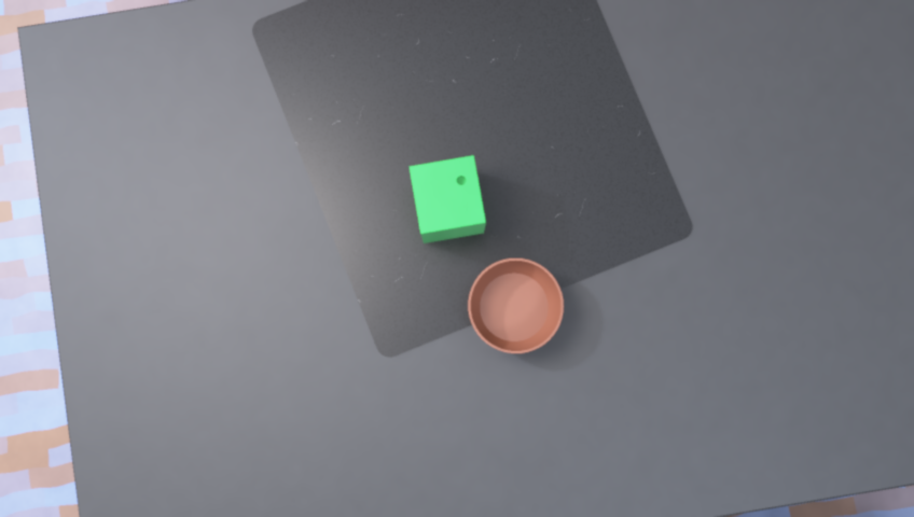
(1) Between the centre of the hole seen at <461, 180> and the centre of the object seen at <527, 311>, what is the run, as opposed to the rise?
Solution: about 0.119 m
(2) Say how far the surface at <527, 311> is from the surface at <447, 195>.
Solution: about 0.143 m
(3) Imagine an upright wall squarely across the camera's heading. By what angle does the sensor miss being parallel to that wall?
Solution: about 85°
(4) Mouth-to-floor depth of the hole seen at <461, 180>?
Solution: about 0.005 m
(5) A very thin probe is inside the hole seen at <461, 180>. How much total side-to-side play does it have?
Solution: about 0.009 m
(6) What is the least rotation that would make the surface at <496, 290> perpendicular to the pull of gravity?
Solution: about 0°
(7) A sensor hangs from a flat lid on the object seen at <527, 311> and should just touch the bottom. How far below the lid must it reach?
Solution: about 0.029 m
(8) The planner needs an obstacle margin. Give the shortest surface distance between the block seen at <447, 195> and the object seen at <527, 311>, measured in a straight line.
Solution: about 0.033 m
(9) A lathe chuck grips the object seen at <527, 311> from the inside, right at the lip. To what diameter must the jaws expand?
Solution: about 0.082 m
